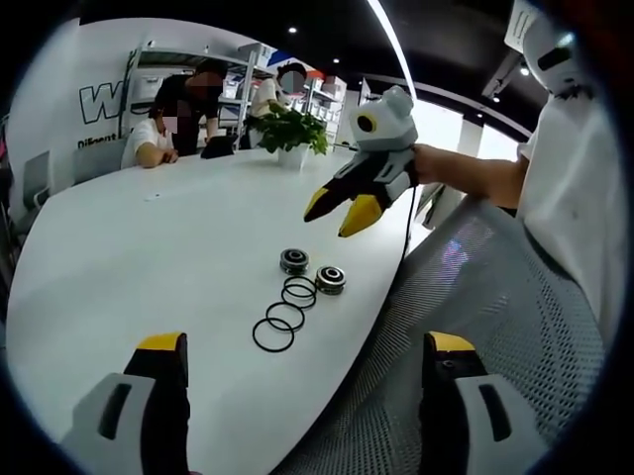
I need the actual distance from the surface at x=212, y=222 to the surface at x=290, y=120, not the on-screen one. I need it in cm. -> About 67.9 cm
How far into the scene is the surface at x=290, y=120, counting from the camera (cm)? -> About 82.3 cm
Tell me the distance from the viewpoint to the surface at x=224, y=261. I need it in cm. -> About 28.5 cm
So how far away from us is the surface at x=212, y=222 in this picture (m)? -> About 0.378 m
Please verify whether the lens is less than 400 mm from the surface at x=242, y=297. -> Yes
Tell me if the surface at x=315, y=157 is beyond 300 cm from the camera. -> No
